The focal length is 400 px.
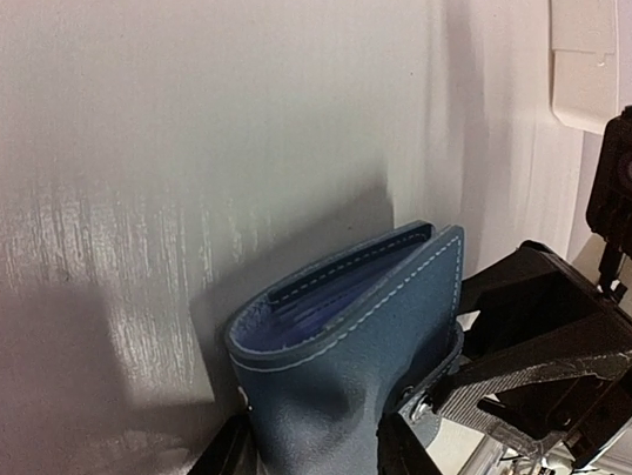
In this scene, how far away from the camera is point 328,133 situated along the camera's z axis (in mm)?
98

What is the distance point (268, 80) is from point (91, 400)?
7.4cm

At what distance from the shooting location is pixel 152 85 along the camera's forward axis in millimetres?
62

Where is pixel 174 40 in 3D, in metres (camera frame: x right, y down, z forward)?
(-0.025, -0.035, 0.063)

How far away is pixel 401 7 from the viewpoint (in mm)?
110

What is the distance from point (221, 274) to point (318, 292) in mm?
24

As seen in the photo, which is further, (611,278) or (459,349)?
(611,278)

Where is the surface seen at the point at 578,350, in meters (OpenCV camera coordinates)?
(0.090, 0.039, 0.114)

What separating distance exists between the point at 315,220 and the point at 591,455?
0.151 meters

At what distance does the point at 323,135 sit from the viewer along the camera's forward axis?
0.097 metres

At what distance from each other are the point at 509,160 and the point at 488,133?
0.048 metres

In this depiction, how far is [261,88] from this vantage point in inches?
3.15

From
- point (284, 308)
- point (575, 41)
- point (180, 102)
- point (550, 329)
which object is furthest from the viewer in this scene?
point (575, 41)

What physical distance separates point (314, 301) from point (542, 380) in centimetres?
8.6

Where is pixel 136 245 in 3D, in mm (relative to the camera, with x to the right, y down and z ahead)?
(-32, 1, 67)

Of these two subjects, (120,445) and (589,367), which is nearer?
(120,445)

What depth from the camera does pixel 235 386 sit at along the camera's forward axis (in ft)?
0.303

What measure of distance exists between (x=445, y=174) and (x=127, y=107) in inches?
4.95

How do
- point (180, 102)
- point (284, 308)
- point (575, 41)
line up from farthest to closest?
1. point (575, 41)
2. point (284, 308)
3. point (180, 102)

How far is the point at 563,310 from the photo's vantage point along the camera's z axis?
0.149 metres

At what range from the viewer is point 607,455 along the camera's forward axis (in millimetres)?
640

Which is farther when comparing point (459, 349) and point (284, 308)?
point (459, 349)

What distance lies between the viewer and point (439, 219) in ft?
0.518
